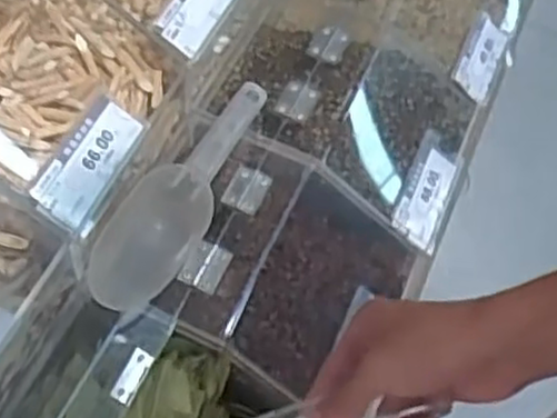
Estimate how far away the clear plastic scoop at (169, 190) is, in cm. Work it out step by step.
Endpoints: (254, 82), (101, 305)
Actual size: about 19.9 cm
Size in the image = sqrt((254 - 101)^2 + (305 - 82)^2) = 270 px
Focal length: about 820 px
Depth = focal length * actual size / size in the image = 820 * 19.9 / 270 = 60.4 cm
